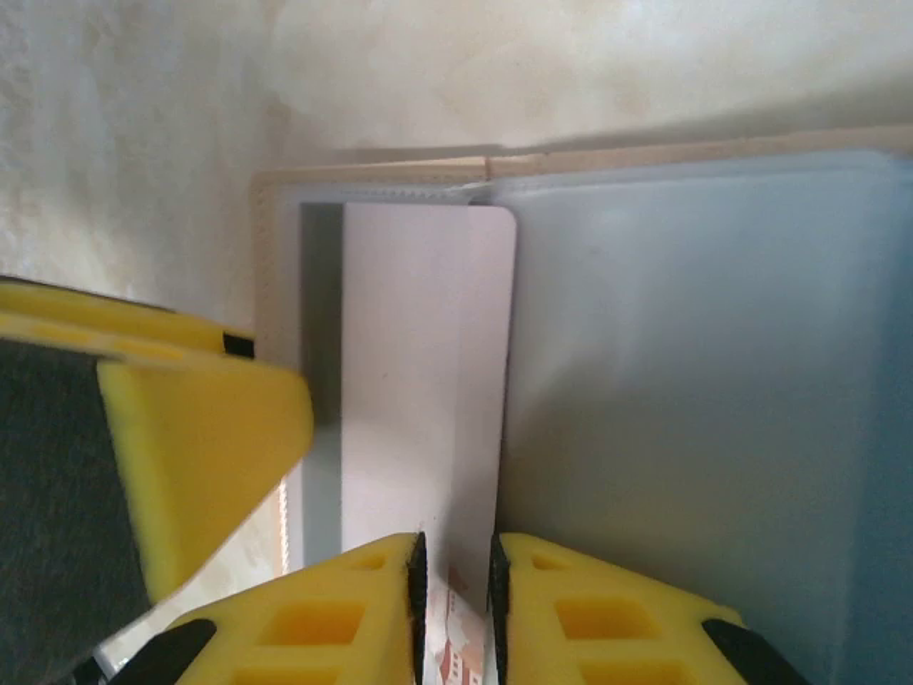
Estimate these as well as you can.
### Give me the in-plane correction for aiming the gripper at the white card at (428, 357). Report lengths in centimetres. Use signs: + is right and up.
-0.5, +2.8

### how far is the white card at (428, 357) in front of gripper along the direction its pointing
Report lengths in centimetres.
1.9

